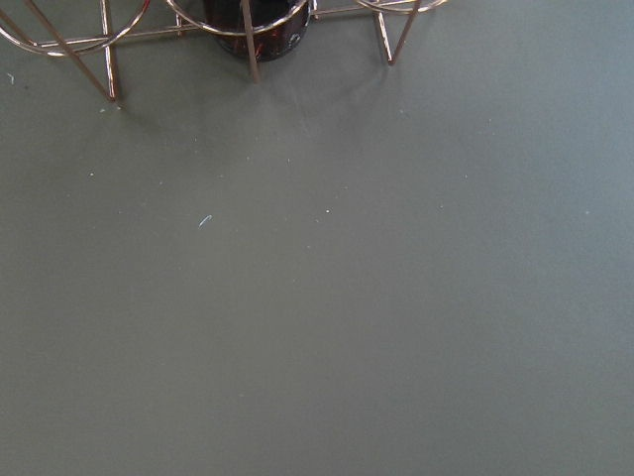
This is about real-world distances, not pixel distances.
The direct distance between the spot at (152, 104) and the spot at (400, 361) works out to 8.8 inches.
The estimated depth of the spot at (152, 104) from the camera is 11.6 inches.
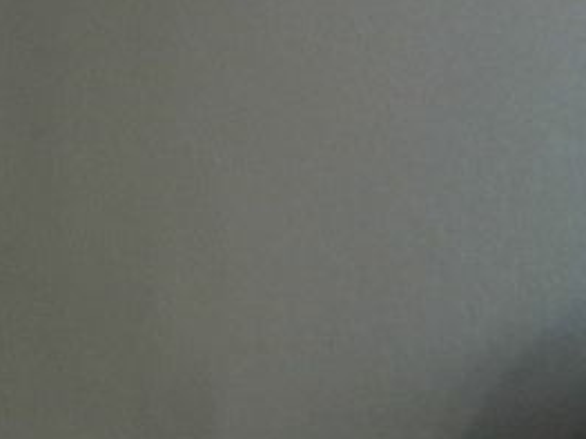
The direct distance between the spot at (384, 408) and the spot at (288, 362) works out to 1.0 inches.
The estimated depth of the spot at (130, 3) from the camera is 8.9 inches.
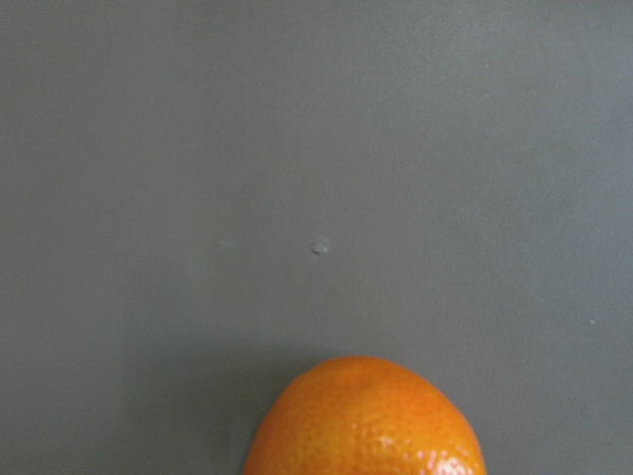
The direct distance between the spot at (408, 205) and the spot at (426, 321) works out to 1.7 inches.
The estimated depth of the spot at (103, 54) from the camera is 6.9 inches.
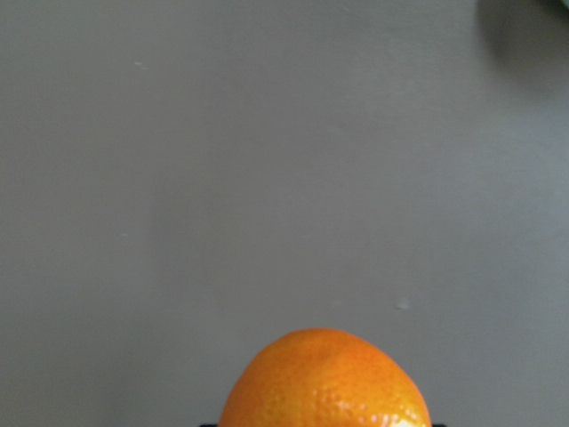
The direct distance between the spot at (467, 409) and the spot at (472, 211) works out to 4.2 inches.
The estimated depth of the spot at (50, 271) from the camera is 9.2 inches.
